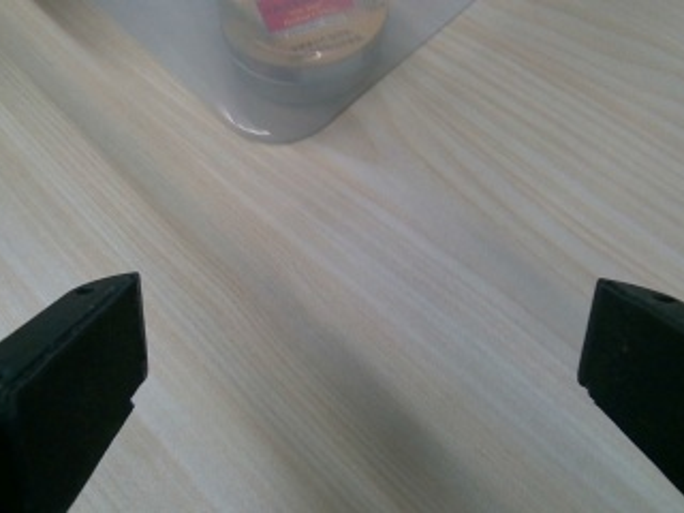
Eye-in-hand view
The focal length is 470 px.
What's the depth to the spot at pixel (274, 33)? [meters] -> 0.18 m from the camera.
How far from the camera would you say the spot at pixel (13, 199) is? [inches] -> I'd estimate 7 in.
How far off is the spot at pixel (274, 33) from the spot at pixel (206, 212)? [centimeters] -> Looks like 8 cm.
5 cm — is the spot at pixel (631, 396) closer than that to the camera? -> No.
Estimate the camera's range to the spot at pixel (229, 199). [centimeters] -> Estimated at 18 cm.
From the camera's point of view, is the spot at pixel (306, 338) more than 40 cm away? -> No.
